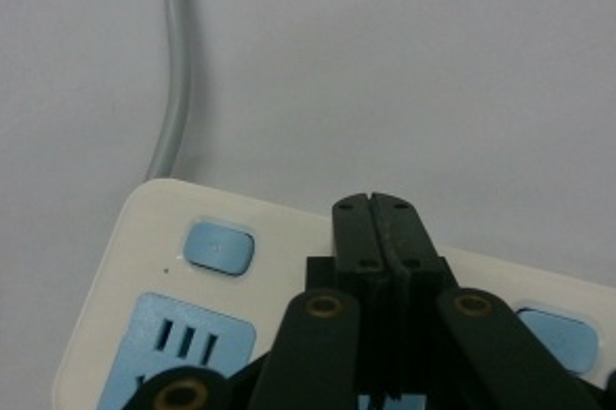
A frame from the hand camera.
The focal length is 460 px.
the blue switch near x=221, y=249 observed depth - 11.8cm.
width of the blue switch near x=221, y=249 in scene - 1.2cm.
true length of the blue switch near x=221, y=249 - 1.8cm.
